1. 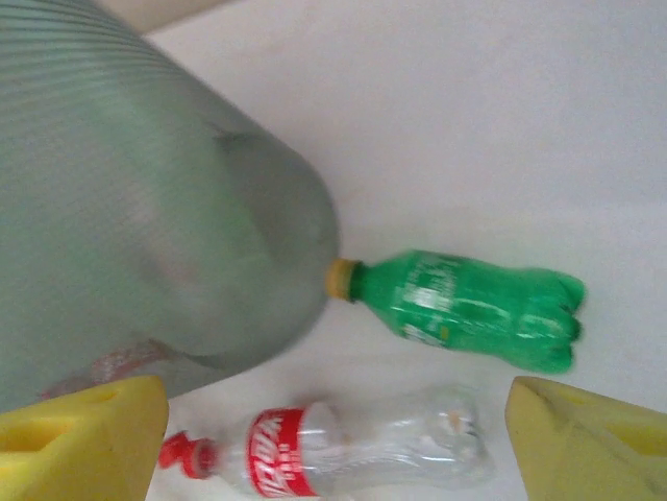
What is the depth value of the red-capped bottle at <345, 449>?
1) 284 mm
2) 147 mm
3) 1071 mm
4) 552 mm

1) 284 mm

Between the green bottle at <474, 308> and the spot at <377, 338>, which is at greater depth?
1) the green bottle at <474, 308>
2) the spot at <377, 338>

2) the spot at <377, 338>

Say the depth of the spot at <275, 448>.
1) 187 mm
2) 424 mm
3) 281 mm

3) 281 mm

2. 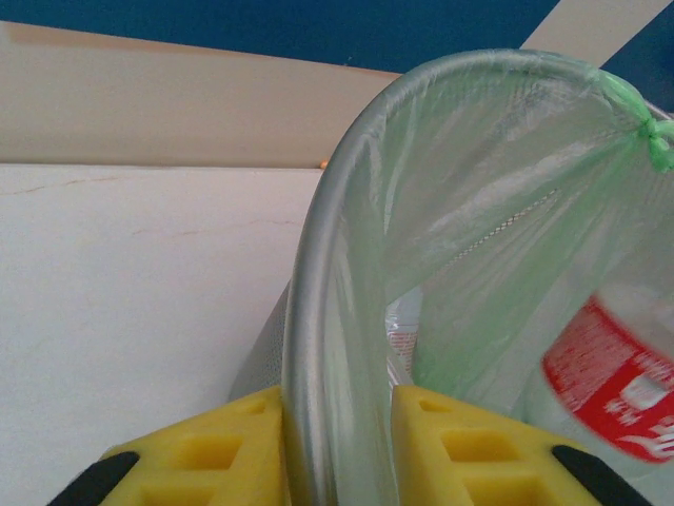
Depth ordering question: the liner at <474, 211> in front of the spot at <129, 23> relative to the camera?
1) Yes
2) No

1) Yes

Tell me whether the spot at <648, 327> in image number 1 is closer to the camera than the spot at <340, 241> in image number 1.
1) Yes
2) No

1) Yes

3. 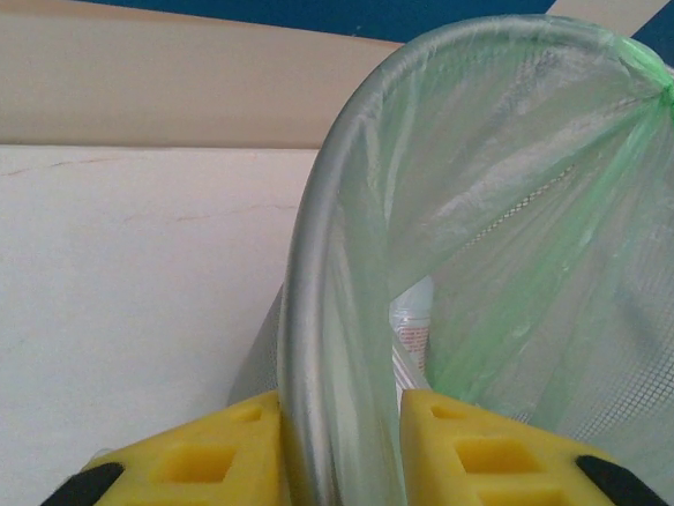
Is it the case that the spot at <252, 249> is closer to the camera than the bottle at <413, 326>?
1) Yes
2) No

2) No

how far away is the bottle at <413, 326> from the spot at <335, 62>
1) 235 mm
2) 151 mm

1) 235 mm

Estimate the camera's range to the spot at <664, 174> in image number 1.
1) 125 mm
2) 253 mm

2) 253 mm

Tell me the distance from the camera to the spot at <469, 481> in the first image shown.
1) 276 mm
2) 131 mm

1) 276 mm

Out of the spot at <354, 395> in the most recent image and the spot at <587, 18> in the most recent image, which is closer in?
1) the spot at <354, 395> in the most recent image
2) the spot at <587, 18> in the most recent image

1) the spot at <354, 395> in the most recent image

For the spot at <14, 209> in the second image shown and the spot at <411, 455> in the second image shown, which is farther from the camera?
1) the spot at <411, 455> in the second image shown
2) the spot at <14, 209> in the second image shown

2) the spot at <14, 209> in the second image shown

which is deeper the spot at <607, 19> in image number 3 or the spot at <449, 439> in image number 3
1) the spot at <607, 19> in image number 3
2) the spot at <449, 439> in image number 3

1) the spot at <607, 19> in image number 3

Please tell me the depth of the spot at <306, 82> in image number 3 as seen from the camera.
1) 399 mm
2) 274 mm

1) 399 mm

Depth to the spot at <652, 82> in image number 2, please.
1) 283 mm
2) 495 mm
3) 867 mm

2) 495 mm

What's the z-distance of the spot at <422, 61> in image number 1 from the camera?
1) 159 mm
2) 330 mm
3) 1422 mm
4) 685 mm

2) 330 mm

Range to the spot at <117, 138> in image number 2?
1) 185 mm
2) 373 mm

2) 373 mm

